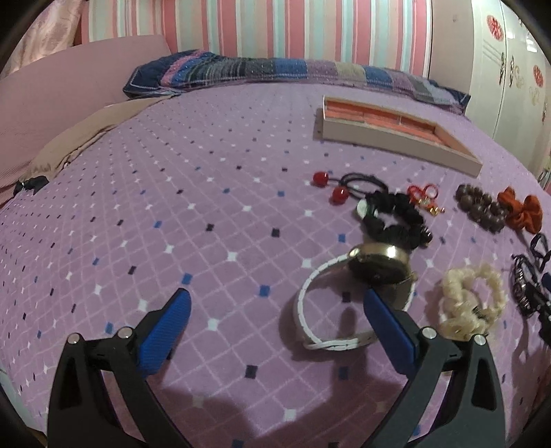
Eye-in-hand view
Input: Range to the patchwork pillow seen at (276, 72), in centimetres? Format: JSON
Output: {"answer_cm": 88.5}
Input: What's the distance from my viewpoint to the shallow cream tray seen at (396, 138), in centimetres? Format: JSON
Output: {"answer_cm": 27.6}
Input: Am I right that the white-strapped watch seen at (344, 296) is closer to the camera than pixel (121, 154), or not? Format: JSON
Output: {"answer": true}
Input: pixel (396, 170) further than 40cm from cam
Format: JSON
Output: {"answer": false}
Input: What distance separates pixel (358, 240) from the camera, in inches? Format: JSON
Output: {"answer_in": 6.3}
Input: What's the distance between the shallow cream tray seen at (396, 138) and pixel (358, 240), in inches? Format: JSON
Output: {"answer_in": 8.9}
